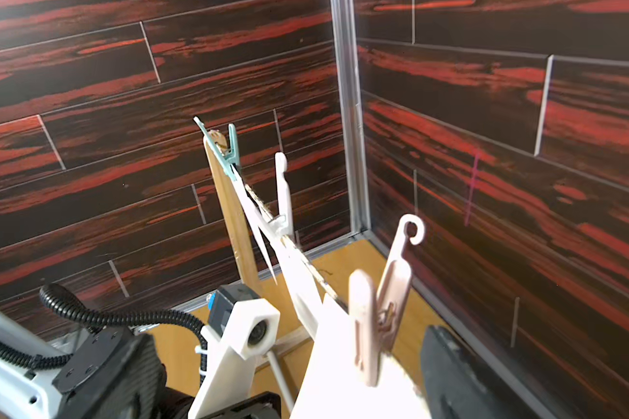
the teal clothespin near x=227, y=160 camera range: 0.37 m.
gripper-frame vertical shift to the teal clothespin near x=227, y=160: Down 0.08 m.
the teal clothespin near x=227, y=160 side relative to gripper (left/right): Left.
